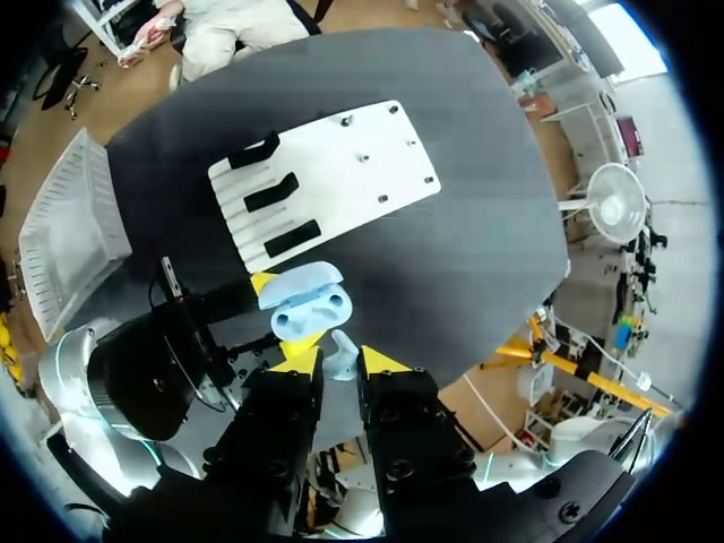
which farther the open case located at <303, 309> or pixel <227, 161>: pixel <227, 161>
